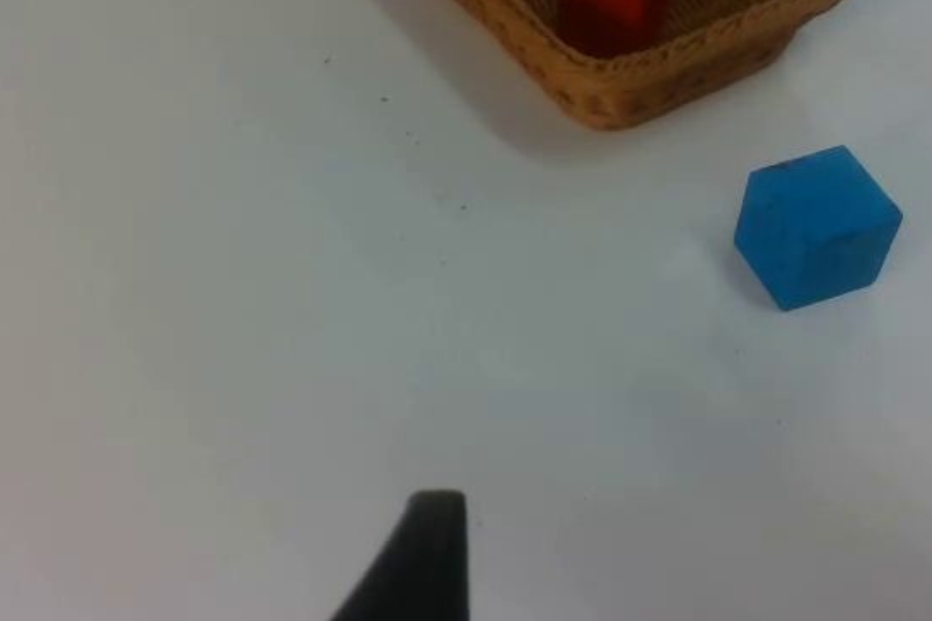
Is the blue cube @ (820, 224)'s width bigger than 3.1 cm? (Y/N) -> Y
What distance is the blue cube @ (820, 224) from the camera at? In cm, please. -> 46.4 cm
